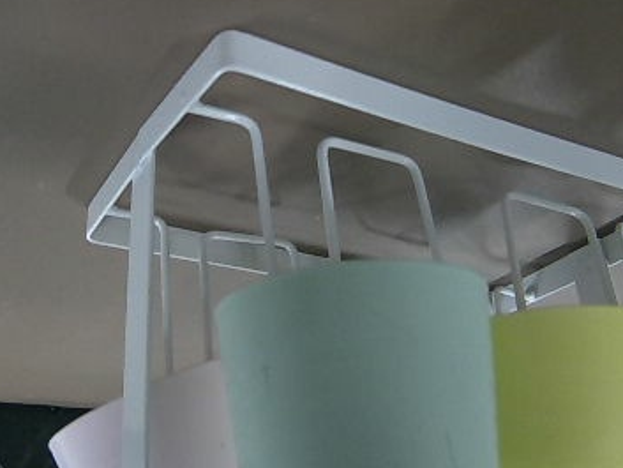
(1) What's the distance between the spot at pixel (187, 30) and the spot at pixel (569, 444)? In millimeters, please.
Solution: Looks like 159 millimeters.
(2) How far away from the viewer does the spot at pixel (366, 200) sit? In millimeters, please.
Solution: Close to 344 millimeters.
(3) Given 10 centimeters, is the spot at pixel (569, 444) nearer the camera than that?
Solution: no
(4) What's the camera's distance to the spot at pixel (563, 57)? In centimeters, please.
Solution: The camera is 26.5 centimeters from the spot at pixel (563, 57).
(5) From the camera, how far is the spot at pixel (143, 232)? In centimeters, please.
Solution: 26.9 centimeters, roughly.
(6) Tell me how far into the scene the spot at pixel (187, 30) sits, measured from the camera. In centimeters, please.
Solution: Close to 24.1 centimeters.
